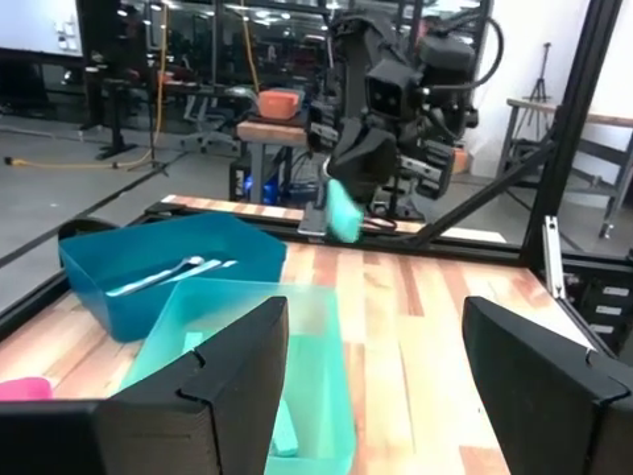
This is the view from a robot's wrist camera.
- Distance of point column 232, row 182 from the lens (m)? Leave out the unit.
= 2.673
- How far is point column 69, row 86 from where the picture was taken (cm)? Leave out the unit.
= 482.2
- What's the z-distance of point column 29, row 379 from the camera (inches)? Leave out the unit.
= 13.3
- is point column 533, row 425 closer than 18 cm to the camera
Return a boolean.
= true
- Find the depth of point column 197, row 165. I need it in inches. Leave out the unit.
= 164.5
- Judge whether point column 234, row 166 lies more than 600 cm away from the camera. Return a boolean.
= false
